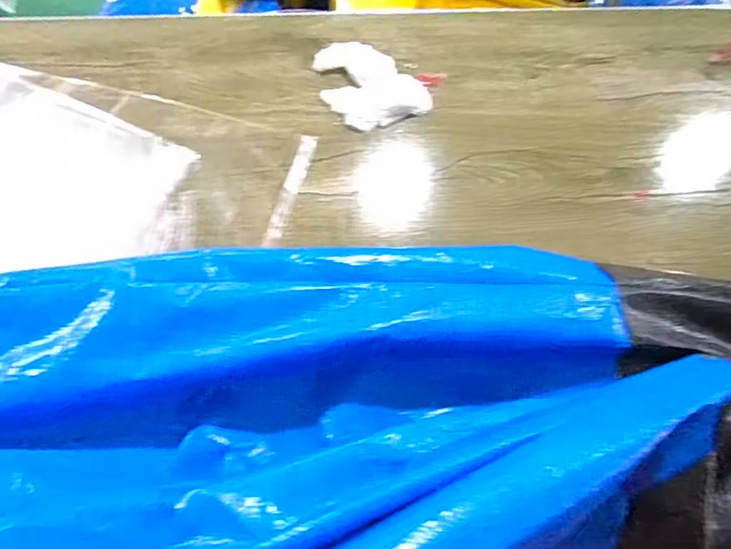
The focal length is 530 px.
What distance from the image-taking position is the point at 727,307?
1.395ft

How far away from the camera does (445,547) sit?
240 mm

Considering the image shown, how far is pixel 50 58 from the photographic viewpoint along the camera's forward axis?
0.587 m

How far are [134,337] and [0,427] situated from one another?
11.0 centimetres

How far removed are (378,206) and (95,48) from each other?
375 millimetres

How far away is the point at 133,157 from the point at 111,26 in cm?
19.8

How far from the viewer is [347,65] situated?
0.575 m

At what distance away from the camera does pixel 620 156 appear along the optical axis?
1.765 ft

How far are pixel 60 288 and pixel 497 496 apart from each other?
1.148 ft

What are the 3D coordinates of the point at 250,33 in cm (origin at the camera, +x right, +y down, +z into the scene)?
(-12.9, -26.8, 59.4)

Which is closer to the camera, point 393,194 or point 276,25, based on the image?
point 393,194

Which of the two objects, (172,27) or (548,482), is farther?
(172,27)

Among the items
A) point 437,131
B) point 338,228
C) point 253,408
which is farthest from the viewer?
point 437,131

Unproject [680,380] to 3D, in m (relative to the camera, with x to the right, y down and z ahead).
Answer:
(0.199, 0.067, 0.337)

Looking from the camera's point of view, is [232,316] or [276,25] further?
[276,25]

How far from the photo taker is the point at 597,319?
0.406 metres

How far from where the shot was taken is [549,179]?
1.715ft

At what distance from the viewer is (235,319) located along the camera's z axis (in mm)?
412

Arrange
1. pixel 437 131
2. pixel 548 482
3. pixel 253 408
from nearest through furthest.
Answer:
pixel 548 482, pixel 253 408, pixel 437 131

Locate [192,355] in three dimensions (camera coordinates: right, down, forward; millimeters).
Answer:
(-130, 61, 400)

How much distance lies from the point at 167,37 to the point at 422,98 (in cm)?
29.5

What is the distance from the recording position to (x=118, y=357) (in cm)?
39.1

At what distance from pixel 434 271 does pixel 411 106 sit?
0.216m
